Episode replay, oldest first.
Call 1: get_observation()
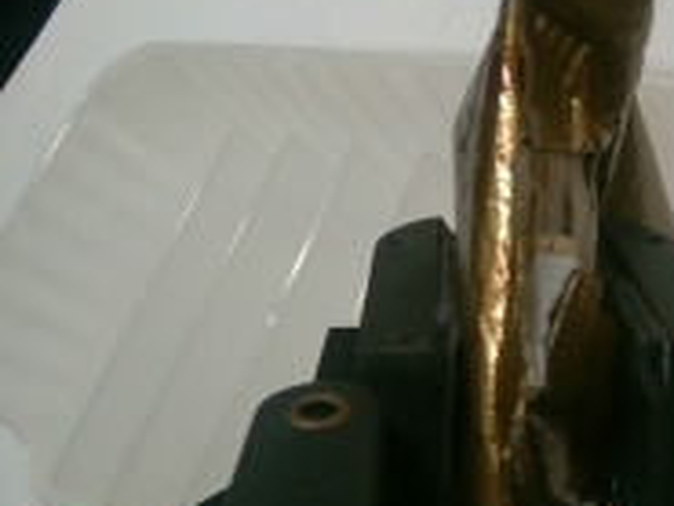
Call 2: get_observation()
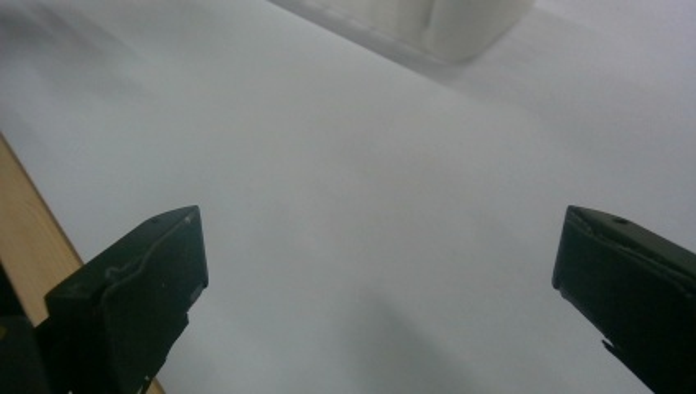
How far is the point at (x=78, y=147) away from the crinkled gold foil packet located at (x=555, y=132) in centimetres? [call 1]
About 22.8 centimetres apart.

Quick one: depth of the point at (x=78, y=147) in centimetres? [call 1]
The camera is 27.7 centimetres from the point at (x=78, y=147).

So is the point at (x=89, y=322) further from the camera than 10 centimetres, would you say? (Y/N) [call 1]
Y

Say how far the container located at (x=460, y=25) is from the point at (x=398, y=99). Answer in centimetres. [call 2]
Roughly 5.9 centimetres in a straight line.

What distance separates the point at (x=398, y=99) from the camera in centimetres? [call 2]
23.2 centimetres.

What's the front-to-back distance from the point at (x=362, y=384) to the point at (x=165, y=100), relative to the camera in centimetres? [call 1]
The gap is 20.4 centimetres.

